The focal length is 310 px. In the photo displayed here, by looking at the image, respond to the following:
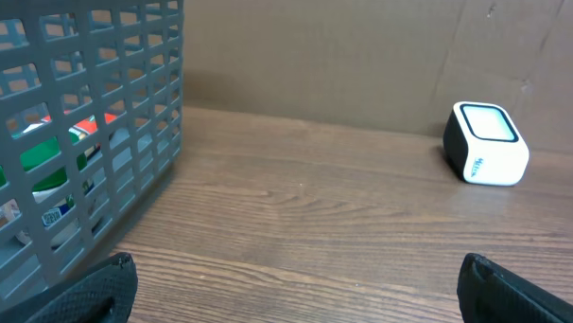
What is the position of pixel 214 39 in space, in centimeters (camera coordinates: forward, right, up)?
(59.4, -13.9, 23.5)

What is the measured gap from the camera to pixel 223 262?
305 mm

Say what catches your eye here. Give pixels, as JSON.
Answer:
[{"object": "basket wall", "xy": [84, 133]}]

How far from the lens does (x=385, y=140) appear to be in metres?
0.568

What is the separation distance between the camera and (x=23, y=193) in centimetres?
17.8

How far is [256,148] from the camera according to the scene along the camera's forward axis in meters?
0.512

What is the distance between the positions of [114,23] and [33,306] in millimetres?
221

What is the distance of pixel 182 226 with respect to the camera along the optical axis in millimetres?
343

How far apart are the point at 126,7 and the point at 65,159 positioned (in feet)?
0.405

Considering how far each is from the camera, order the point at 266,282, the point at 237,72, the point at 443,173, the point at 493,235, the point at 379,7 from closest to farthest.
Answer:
the point at 266,282 < the point at 493,235 < the point at 443,173 < the point at 379,7 < the point at 237,72

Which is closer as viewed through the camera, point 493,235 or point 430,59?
point 493,235

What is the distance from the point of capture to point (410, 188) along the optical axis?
43.6cm

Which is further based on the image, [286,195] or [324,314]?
[286,195]

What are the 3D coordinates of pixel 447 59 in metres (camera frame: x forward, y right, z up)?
(0.532, 0.284, 0.180)

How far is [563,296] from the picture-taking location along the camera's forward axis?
0.290 meters

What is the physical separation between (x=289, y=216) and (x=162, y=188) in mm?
171

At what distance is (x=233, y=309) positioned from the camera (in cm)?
26.3

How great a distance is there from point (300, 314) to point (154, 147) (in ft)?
0.750
